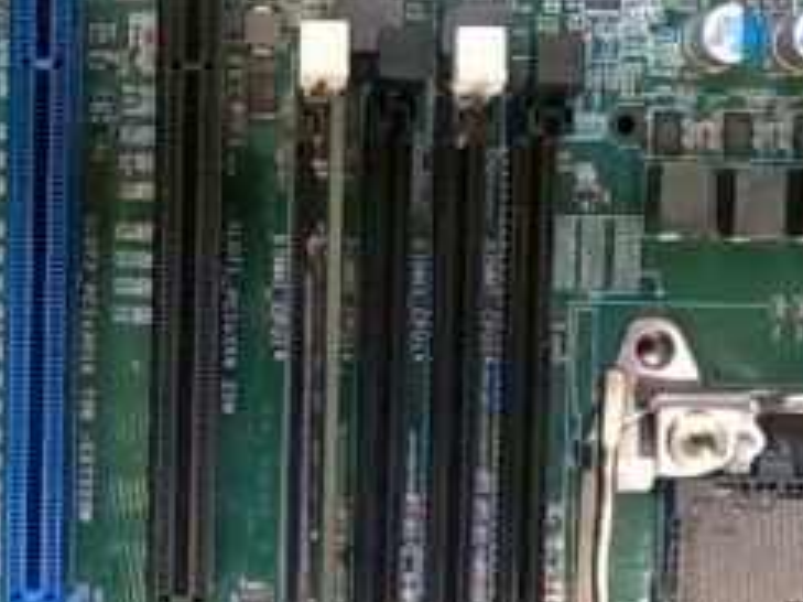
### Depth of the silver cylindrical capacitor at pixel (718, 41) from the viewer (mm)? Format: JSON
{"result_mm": 180}

